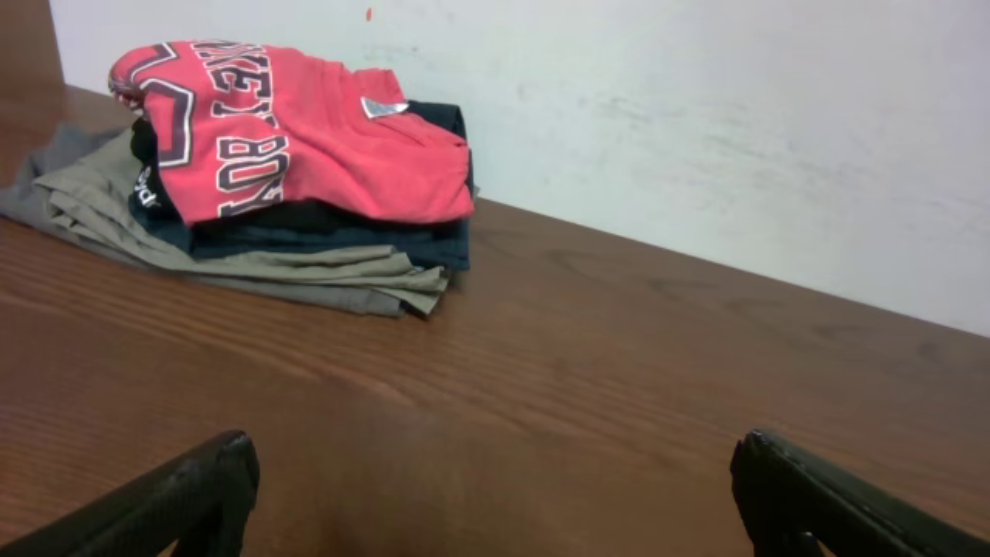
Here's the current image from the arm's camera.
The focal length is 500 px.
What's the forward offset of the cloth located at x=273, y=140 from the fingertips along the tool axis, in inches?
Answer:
Approximately 11.0 inches.
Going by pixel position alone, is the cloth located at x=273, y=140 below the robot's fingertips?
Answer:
No.
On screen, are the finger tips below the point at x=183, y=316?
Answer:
Yes.
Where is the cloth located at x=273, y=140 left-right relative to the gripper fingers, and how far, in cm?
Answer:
15.5 centimetres left.
